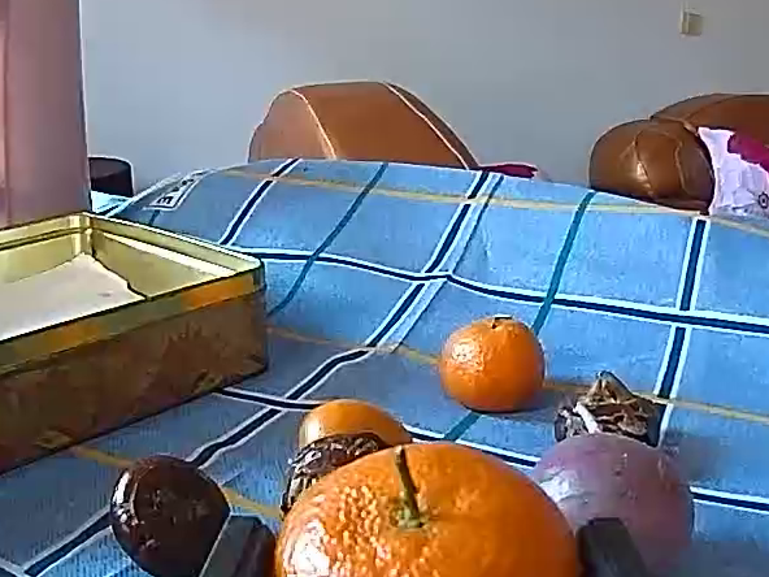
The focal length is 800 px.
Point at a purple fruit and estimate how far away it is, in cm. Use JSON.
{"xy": [615, 477], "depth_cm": 21.7}
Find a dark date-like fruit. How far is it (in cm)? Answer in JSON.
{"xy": [166, 506], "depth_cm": 22.8}
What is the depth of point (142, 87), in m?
2.446
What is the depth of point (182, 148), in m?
2.548
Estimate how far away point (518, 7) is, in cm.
262.9
